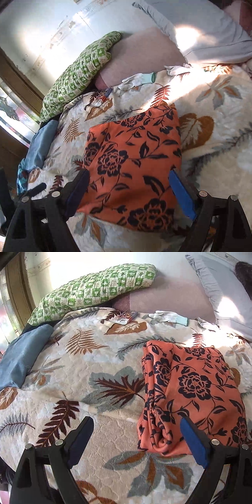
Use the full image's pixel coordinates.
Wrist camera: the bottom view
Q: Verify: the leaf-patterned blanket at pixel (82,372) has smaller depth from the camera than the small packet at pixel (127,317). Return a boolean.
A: true
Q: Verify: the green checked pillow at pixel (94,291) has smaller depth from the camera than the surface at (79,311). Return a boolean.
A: true
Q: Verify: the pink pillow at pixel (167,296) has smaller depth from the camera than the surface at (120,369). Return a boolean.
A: false
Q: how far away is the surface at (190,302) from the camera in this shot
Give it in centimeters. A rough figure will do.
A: Its depth is about 44 cm.
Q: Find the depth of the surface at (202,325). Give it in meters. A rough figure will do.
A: It's 0.42 m away.
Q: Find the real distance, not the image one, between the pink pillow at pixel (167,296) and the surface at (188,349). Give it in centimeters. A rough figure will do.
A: I'd say 36 cm.
